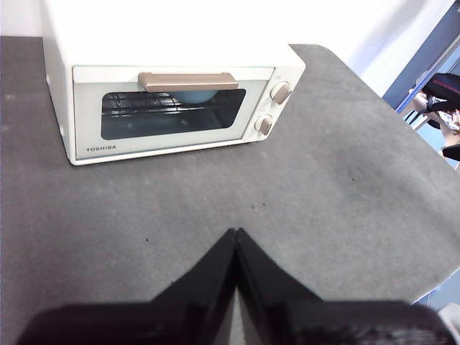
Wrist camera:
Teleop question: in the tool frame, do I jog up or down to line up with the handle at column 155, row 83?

Move up.

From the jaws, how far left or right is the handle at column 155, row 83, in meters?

About 0.096 meters to the left, I think.

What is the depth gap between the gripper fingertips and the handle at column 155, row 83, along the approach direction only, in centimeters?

29.0 centimeters ahead.

